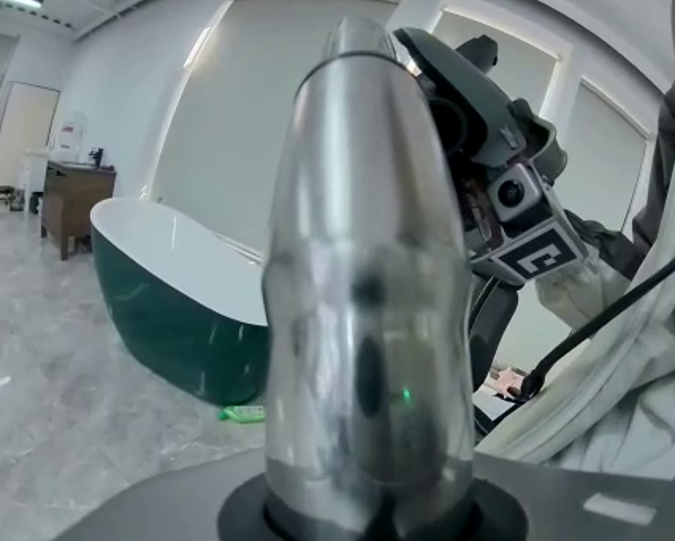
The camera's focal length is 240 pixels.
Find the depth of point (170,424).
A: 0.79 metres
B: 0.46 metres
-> A
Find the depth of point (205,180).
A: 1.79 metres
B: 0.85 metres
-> A
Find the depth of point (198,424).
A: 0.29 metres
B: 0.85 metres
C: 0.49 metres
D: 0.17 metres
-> B
